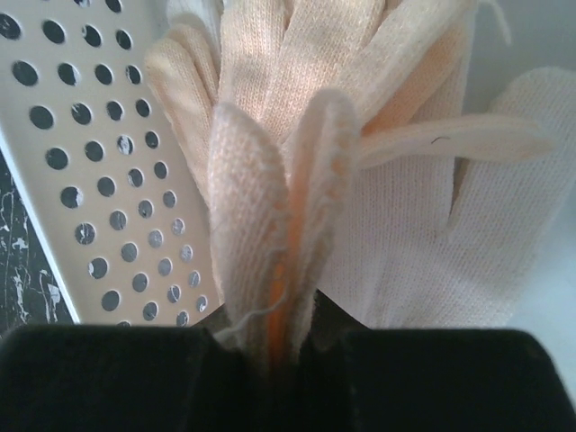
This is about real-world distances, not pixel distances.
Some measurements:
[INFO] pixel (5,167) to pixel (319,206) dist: 28.5 centimetres.
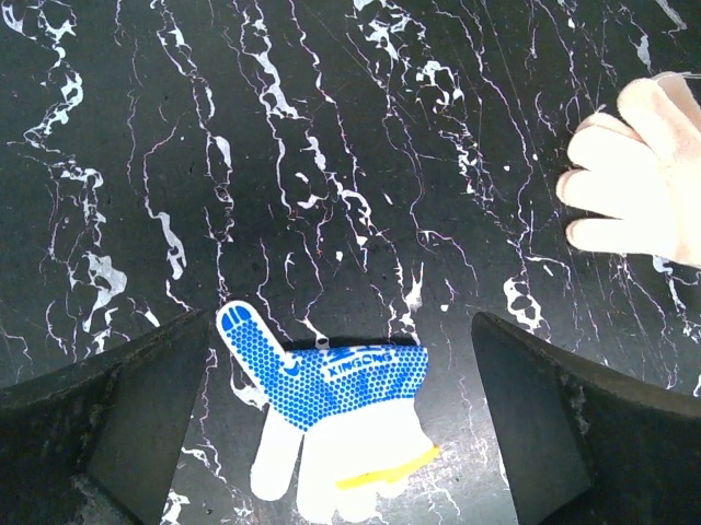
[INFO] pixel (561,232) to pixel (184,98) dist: 32.0 centimetres.
